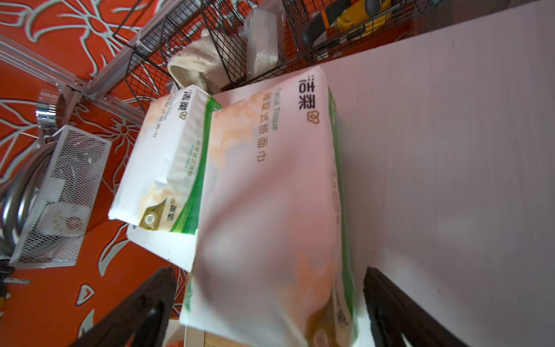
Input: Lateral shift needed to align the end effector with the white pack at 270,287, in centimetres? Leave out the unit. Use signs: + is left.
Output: +0.1
